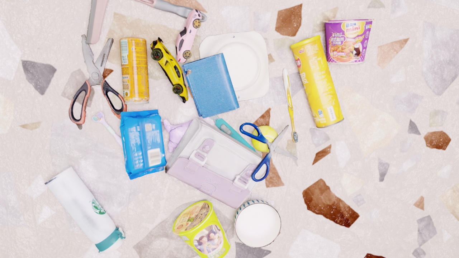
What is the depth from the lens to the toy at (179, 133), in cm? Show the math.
Edges: (168, 121), (168, 152)
Physical size parallel to the image plane ≈ 7.5 cm
Size in the image = 152 - 121 = 31 px
Focal length ≈ 330 px
Distance = focal length × physical size / size in the image = 330 × 7.5 / 31 = 79.8 cm
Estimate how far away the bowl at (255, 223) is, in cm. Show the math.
Edges: (257, 199), (257, 247)
Physical size parallel to the image plane ≈ 12.2 cm
Size in the image = 247 - 199 = 48 px
Distance = focal length × physical size / size in the image = 330 × 12.2 / 48 = 83.9 cm
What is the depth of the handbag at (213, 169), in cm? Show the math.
Edges: (178, 143), (254, 186)
Physical size parallel to the image plane ≈ 20.0 cm
Size in the image = √((254 - 178)² + (186 - 143)²) = 87 px
Distance = focal length × physical size / size in the image = 330 × 20.0 / 87 = 75.9 cm
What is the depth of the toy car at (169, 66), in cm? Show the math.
Edges: (152, 42), (187, 98)
Physical size parallel to the image plane ≈ 15.1 cm
Size in the image = √((187 - 152)² + (98 - 42)²) = 66 px
Distance = focal length × physical size / size in the image = 330 × 15.1 / 66 = 75.5 cm
